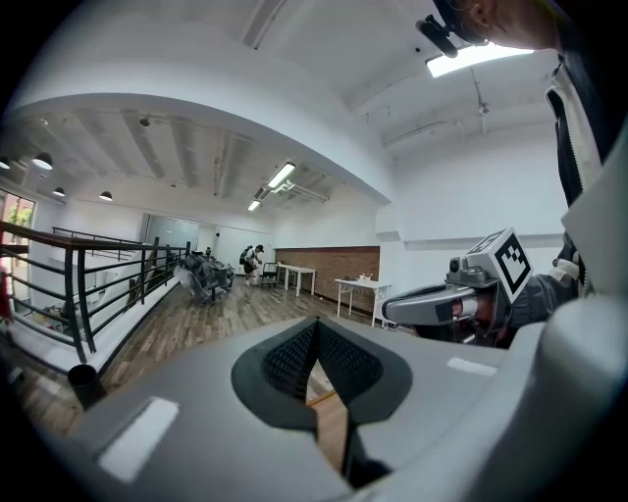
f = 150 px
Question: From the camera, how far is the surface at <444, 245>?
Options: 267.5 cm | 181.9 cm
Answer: 181.9 cm

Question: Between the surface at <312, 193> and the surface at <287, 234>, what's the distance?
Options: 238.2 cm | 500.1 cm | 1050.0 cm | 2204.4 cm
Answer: 238.2 cm

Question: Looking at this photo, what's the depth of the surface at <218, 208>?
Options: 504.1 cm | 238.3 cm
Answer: 504.1 cm

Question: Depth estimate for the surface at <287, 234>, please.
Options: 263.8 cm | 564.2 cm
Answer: 564.2 cm

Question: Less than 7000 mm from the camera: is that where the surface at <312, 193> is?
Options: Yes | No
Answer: Yes

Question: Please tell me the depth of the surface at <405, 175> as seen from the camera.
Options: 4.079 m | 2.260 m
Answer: 2.260 m

